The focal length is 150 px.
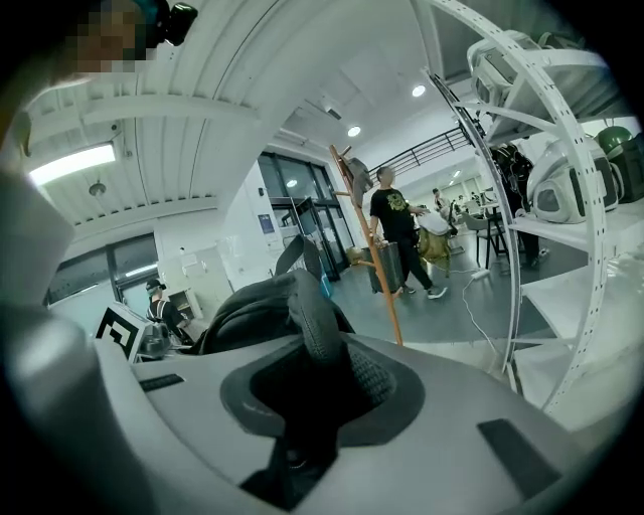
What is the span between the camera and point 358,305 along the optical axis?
2.141m

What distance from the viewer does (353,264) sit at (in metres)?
5.083

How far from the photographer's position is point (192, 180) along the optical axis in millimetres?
1720

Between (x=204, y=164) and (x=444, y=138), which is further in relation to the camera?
(x=444, y=138)

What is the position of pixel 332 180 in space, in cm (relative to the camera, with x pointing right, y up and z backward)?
(35.4, 318.9, -590.7)

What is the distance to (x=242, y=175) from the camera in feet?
6.404

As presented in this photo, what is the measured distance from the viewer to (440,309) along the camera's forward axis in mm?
1271

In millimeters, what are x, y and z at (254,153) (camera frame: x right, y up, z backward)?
(-891, 1326, -1616)

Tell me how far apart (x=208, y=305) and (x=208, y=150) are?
203.3 centimetres

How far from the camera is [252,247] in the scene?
9.376 ft

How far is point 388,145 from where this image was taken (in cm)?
496.5

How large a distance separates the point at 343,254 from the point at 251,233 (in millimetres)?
3311

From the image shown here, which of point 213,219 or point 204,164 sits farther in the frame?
point 213,219

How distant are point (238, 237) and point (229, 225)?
1.649 feet

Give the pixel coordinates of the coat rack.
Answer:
(374, 263)

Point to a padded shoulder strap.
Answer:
(314, 323)

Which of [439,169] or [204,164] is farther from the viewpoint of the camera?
[439,169]

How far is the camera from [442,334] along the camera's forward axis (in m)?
0.957

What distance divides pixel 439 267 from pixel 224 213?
406.4cm
